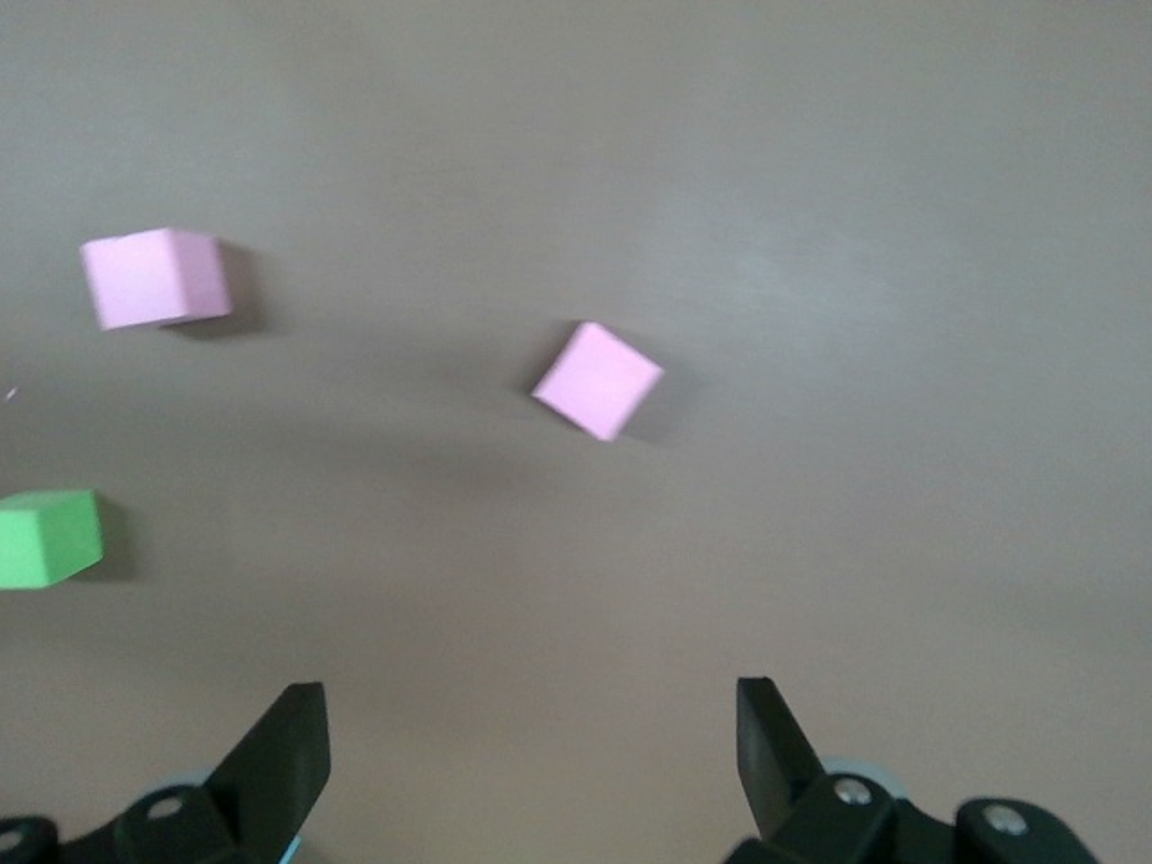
**Would a person carrying the green block at (49, 530) over to the light pink block at (598, 382) have to move it toward the right or the left side of the photo? Format: JSON**
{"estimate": "right"}

**I'm curious, is the light pink block at (598, 382) wider than 4cm? Format: JSON**
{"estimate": true}

**The green block at (49, 530) doesn't move. Which direction in the frame, up or down, does the light pink block at (598, 382) have to travel to reach it? Format: JSON**
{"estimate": "down"}

